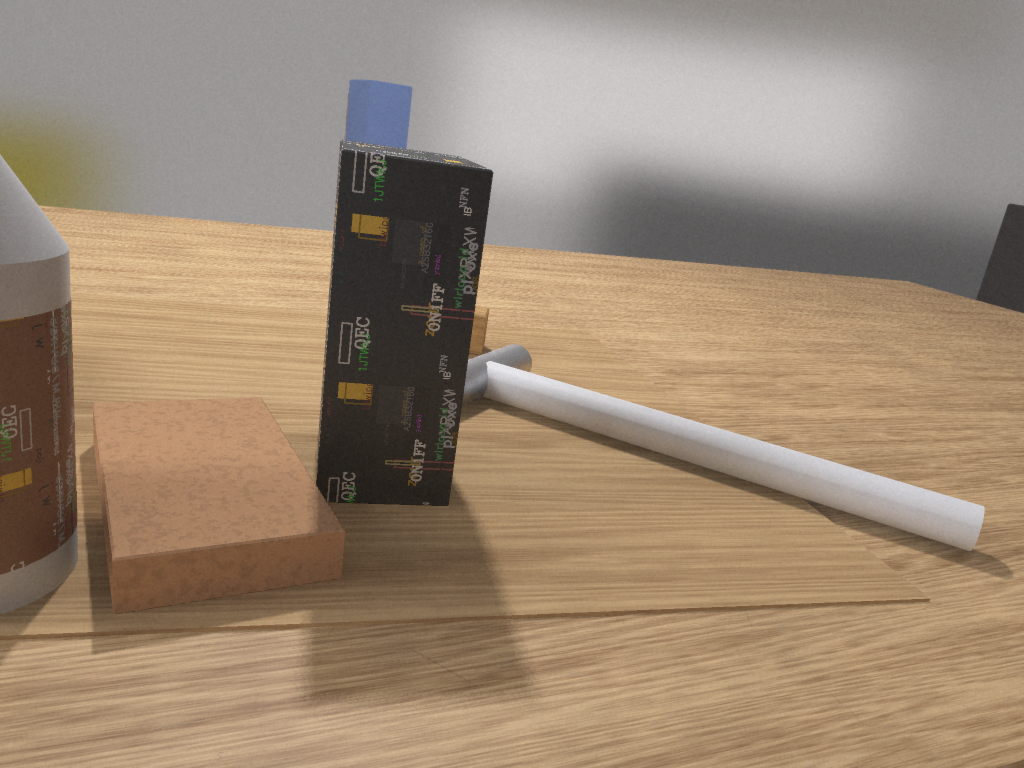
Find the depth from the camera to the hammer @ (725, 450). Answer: 45.4cm
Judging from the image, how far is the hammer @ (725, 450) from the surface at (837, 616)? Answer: 13.3cm
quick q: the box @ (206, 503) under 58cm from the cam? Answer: yes
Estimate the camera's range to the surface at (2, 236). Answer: 23.0cm
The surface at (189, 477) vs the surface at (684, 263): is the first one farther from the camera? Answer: no
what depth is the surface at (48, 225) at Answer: 25.1cm
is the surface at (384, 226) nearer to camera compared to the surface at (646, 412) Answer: yes
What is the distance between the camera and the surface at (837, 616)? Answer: 33.7cm
